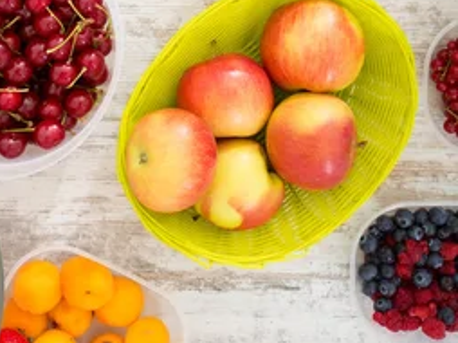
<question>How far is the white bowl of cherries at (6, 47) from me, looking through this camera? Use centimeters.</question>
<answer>about 120.3cm</answer>
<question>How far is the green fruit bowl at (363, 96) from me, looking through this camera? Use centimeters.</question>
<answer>about 126.0cm</answer>
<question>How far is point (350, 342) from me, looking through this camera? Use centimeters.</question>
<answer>about 126.0cm</answer>
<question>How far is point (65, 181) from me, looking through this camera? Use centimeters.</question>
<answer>about 126.7cm</answer>
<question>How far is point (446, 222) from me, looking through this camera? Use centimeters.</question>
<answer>about 124.5cm</answer>
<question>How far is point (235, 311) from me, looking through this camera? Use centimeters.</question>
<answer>about 126.2cm</answer>
